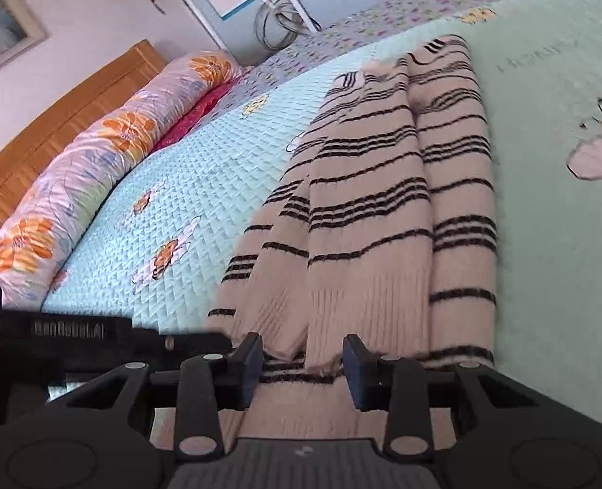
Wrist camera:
How far is the spot at (434, 283) from where the picture was taken, in mm?
Answer:
187
How far is the spot at (584, 389) from where the picture was taken, in mm?
Answer:
115
How far is the spot at (526, 74) from where the picture was taken, in mm?
Answer:
315
How far is the spot at (449, 94) from where the picture was taken, in mm?
Answer:
319
How far is the spot at (565, 82) from where the picture was taken, in mm?
Answer:
265
How far is the spot at (303, 207) from where the picture was taken, in mm?
Answer:
311
